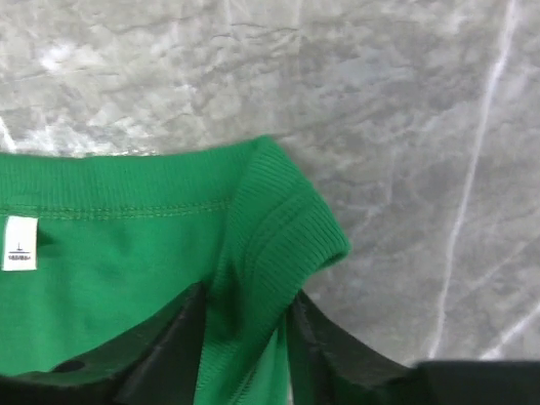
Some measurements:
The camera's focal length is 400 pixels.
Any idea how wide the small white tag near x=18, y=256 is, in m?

roughly 0.011 m

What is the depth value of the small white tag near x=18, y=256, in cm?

roughly 13.8 cm

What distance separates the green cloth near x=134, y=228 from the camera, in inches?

roughly 5.6 in

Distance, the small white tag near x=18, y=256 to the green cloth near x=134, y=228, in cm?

roughly 4.1 cm

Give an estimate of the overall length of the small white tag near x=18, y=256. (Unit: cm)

roughly 1.8 cm

